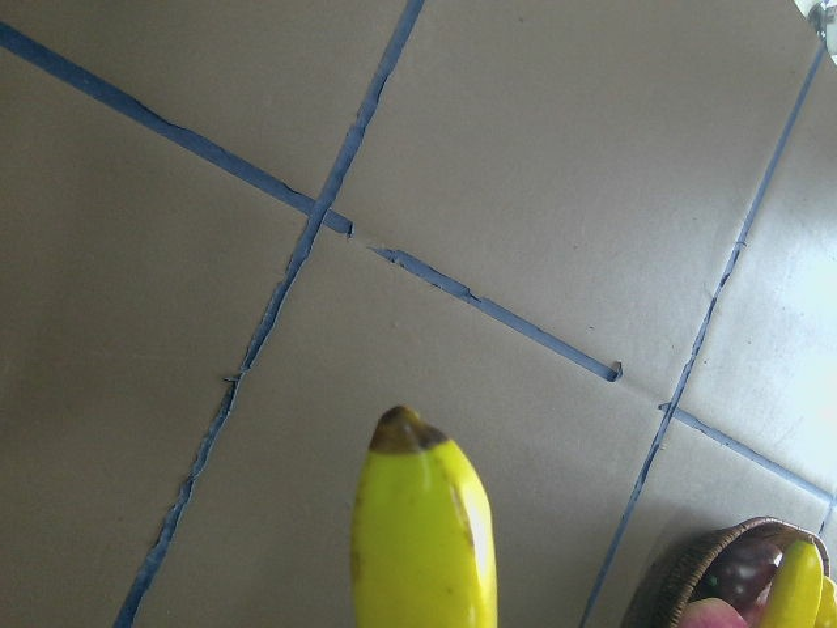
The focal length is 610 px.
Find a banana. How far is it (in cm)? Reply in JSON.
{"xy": [423, 537], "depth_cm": 13.6}
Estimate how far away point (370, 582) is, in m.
0.140
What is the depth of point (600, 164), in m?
0.475
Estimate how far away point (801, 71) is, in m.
0.592
